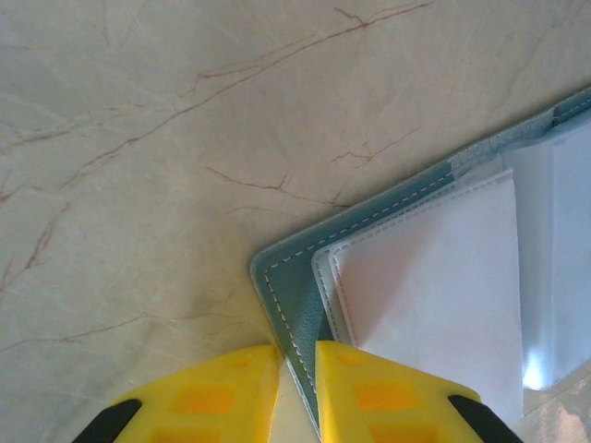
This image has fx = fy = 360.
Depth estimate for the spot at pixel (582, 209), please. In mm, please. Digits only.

112

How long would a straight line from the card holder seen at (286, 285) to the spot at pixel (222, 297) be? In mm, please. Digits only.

15

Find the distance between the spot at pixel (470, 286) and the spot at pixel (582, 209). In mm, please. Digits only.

47

